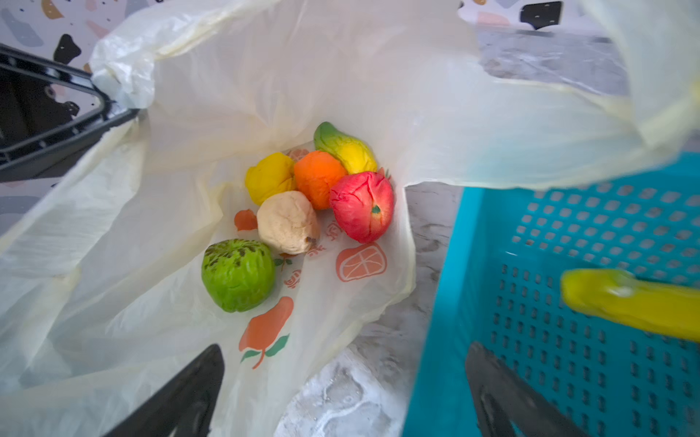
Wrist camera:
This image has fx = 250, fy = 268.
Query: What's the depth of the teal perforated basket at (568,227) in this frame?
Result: Around 204 millimetres.
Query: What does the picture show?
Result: An open whitish plastic bag holds several colourful fruit- or vegetable-like items, beside a teal perforated basket with a yellow object in it.
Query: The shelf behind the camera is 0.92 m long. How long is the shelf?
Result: The shelf is 0.92 m long.
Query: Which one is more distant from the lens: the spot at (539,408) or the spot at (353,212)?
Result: The spot at (353,212).
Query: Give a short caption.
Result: Toy produce in a plastic bag
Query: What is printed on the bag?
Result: Orange-red fruit designs and lettering
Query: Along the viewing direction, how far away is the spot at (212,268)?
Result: Around 236 millimetres.
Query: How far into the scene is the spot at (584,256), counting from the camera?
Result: Around 213 millimetres.
